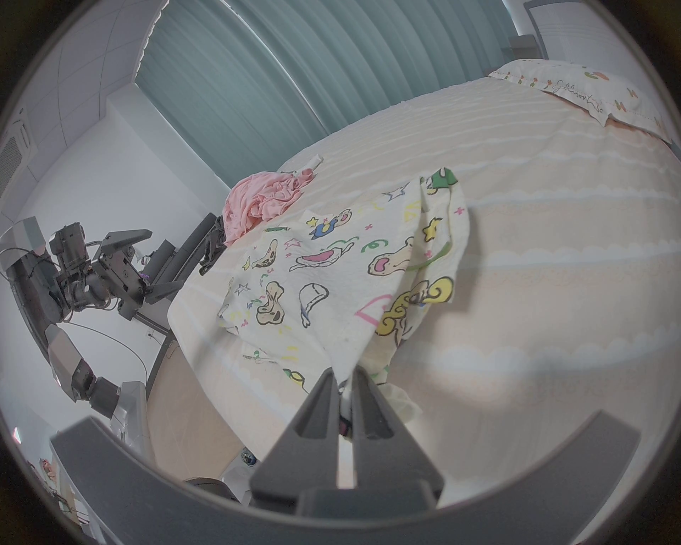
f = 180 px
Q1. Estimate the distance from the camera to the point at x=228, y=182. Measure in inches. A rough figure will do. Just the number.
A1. 82

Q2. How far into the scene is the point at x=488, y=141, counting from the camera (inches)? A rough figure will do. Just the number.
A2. 8

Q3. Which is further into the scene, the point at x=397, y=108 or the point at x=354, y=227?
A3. point at x=397, y=108

